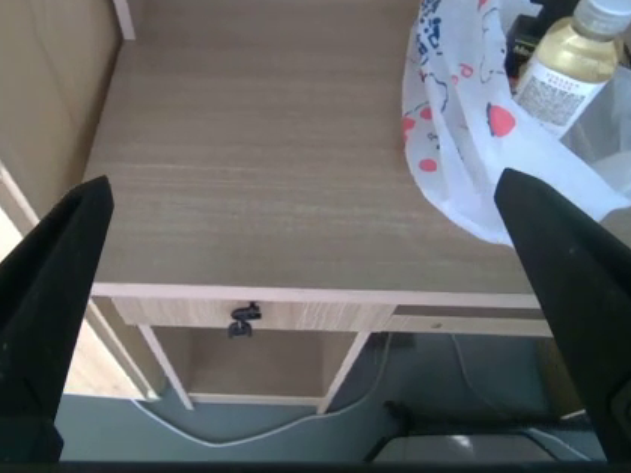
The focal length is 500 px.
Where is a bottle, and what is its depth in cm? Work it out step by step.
Location: (573, 65)
Opposite edges: (548, 29), (608, 77)
Size in pixels = √((608 - 548)² + (77 - 29)²) = 77 px
Actual size ≈ 6.2 cm
Depth = focal length · actual size / size in pixels = 500 · 6.2 / 77 = 40.3 cm
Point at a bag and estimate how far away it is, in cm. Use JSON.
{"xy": [472, 133], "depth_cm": 43.7}
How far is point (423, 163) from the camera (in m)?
0.465
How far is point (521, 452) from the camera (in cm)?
102.3
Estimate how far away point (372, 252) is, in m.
0.457
